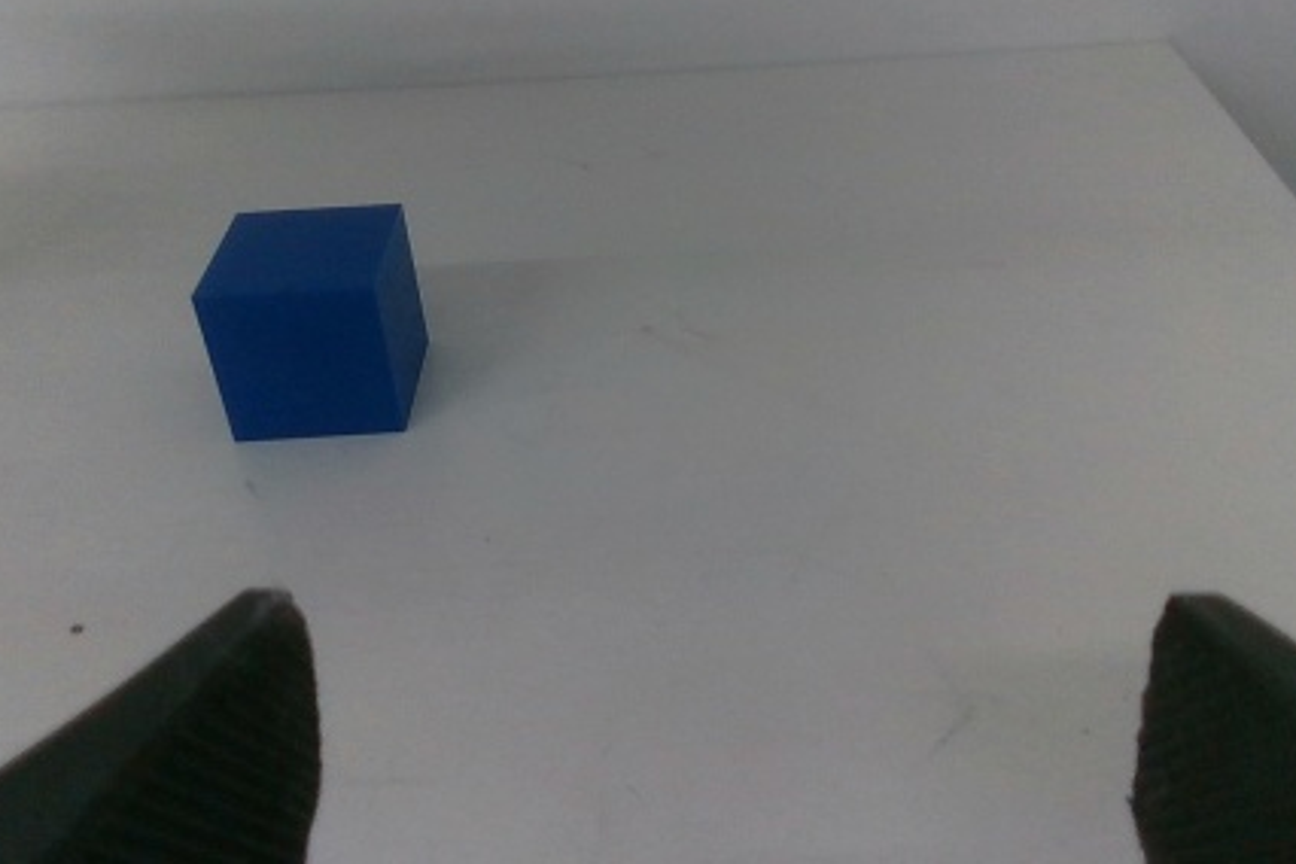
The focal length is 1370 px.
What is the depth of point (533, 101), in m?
0.612
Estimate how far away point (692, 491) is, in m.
0.374
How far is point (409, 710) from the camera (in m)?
0.312
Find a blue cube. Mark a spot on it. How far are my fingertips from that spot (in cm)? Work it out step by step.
Where the fingertips would meet: pixel (737, 679), depth ≈ 11.9 cm
Blue cube: pixel (317, 317), depth ≈ 38.3 cm
Forward = object depth - fingertip depth = 38.3 - 11.9 = 26.4 cm
Right of the fingertips ≈ -10.2 cm
Down from the fingertips ≈ -3.0 cm
Total distance = √(forward² + right² + down²) = √(26.4² + (-10.2)² + (-3.0)²) = 28.5 cm
